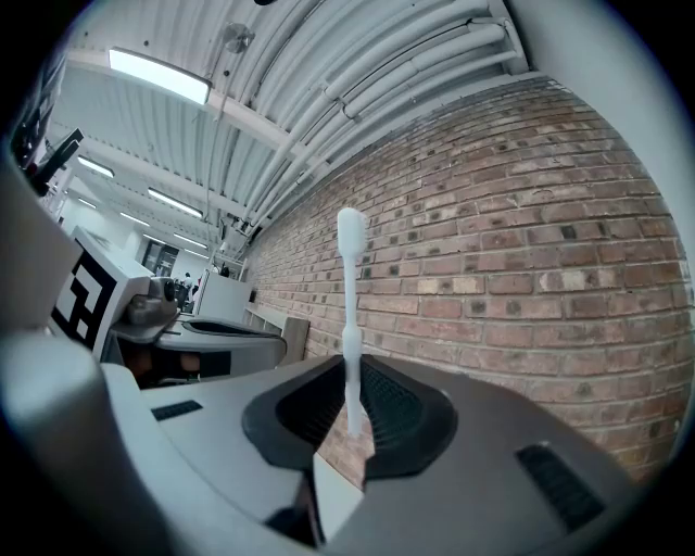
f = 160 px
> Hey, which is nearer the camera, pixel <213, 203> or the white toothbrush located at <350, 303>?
the white toothbrush located at <350, 303>
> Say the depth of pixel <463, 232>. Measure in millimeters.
406 millimeters
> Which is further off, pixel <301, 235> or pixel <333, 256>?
pixel <301, 235>
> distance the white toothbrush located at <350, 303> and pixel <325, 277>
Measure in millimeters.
710 millimeters
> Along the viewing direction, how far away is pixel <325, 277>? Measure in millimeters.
813 millimeters
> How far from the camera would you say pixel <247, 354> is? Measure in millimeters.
106 millimeters
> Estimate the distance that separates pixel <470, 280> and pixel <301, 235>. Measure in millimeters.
1161 millimeters
